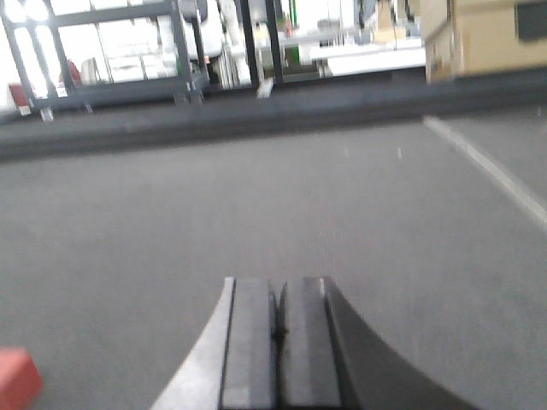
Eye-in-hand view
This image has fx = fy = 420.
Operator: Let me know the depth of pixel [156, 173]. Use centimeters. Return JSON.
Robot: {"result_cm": 79.5}
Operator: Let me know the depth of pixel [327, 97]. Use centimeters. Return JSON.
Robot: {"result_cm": 92.2}
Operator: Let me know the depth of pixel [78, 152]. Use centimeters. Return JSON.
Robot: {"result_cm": 98.2}
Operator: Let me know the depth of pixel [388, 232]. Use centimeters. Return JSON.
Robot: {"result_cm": 49.7}
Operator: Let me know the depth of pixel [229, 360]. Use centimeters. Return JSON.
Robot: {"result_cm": 8.3}
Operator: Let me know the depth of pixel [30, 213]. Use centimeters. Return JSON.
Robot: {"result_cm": 68.5}
